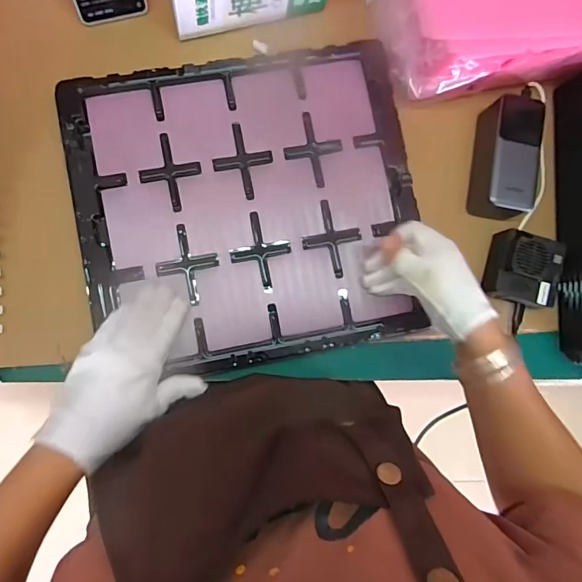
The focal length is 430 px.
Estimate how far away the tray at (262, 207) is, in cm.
47.9
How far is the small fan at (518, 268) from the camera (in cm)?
49.4
